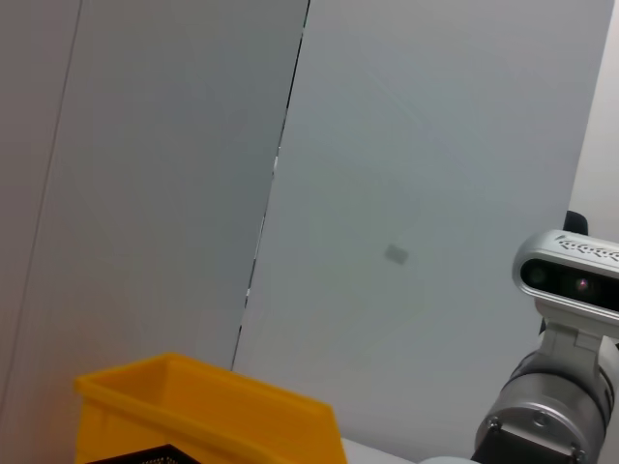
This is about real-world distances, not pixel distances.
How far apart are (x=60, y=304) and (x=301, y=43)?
505mm

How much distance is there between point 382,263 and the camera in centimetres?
80.8

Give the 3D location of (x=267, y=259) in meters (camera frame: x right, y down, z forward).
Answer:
(-0.051, 0.036, 0.840)

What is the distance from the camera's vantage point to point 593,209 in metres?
2.219

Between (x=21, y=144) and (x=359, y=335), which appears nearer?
(x=21, y=144)

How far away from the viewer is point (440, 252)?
792mm

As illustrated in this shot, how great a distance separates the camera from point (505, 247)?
30.56 inches

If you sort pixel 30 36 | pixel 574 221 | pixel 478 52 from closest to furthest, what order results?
pixel 30 36
pixel 478 52
pixel 574 221

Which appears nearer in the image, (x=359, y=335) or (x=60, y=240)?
(x=60, y=240)

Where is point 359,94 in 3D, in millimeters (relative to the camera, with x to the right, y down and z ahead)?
(78, -194, 814)

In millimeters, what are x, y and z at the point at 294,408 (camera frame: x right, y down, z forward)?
(-8, 163, 551)

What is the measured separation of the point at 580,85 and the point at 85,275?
636 millimetres

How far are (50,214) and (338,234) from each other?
425mm

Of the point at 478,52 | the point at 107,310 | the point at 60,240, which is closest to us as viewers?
the point at 60,240

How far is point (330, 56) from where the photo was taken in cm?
82.2

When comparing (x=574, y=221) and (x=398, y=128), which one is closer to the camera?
(x=398, y=128)

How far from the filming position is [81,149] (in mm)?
494

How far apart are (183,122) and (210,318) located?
0.875 feet

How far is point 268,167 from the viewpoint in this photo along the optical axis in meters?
0.818

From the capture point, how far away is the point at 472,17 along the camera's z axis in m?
0.784

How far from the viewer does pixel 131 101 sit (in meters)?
0.536

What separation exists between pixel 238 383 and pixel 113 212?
0.202m

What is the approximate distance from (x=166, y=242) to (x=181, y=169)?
79 millimetres
